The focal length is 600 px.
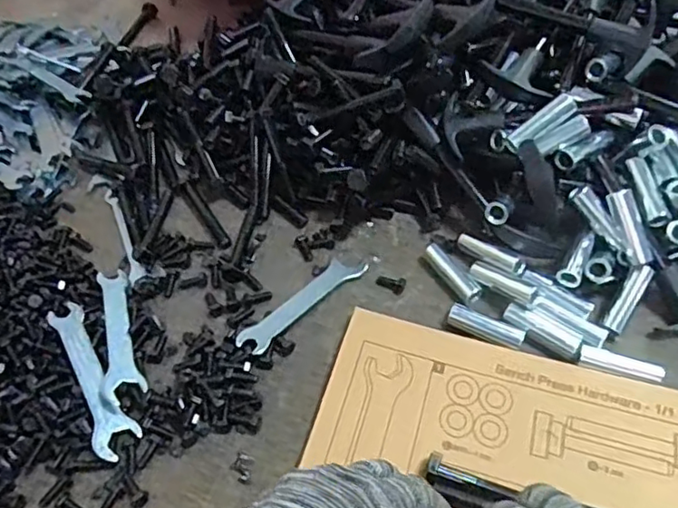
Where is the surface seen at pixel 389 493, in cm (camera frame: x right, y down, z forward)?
(2.2, 10.7, 26.9)

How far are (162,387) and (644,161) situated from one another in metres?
0.359

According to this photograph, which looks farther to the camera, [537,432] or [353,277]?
[353,277]

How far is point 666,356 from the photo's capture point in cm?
39.3

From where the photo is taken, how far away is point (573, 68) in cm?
44.5

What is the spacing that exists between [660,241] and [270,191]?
28.5 centimetres

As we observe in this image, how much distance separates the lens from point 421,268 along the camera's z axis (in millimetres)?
441

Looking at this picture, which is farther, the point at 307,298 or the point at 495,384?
the point at 307,298

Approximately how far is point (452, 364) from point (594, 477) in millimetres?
101

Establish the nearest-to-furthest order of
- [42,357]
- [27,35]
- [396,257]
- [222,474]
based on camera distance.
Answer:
1. [222,474]
2. [42,357]
3. [396,257]
4. [27,35]

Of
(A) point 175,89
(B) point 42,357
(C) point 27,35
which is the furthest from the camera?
(C) point 27,35

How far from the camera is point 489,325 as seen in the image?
39.8cm

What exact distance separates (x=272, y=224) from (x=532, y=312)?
20.5 centimetres

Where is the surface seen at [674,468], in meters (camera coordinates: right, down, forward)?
(0.190, 0.121, 0.340)

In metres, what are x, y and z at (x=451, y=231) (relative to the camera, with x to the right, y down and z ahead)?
(0.087, -0.017, 0.461)

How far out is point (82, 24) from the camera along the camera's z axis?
66.6cm

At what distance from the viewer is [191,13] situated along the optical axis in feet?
2.283

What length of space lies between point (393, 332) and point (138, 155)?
26.1 centimetres

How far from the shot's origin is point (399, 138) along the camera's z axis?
460 mm

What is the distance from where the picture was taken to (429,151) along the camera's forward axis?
0.447 m

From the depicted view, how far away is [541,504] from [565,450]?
0.083 m

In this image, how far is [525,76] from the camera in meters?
0.426
